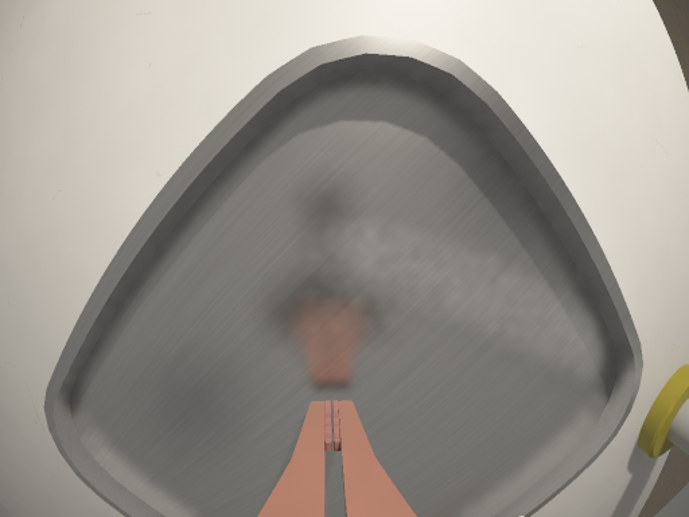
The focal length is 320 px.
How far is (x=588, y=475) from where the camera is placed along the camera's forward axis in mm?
163

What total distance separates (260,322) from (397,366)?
6.0cm

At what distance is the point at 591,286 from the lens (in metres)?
0.126

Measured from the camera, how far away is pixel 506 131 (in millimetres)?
102

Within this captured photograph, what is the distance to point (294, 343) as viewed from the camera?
4.96 inches

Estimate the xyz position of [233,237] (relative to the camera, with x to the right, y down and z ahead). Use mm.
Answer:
(-43, -8, 118)

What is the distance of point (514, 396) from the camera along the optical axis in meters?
0.137

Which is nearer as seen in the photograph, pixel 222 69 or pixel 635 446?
pixel 222 69

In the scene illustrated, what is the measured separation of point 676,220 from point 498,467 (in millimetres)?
201

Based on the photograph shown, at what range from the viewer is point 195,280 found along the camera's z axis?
120 millimetres

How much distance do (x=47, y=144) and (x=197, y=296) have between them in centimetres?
11.9

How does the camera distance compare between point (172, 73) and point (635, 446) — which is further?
point (635, 446)

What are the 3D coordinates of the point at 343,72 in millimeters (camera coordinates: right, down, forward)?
(0, -69, 106)

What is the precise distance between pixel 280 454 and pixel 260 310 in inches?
3.01

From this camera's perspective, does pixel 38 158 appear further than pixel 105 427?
No

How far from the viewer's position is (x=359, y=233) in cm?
12.0

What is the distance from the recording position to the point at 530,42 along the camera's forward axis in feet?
0.369

